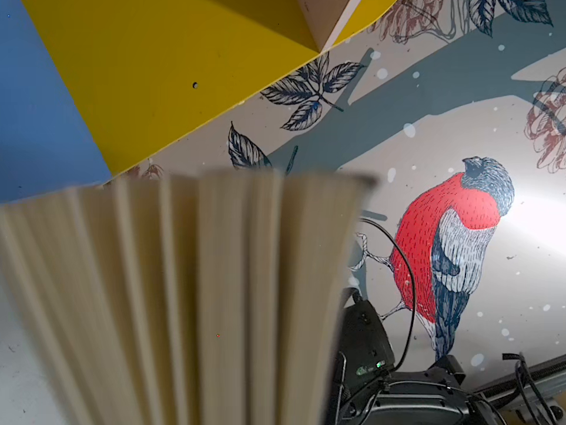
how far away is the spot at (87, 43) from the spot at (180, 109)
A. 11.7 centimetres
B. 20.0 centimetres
A.
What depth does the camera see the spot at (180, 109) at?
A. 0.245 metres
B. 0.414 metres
B.
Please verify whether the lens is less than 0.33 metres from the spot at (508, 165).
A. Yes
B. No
B.
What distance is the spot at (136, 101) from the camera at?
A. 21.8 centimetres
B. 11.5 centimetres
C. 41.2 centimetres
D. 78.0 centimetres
C.
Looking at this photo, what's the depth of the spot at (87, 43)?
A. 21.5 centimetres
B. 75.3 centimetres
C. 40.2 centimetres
C.
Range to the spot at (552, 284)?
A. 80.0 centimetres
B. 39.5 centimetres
A.
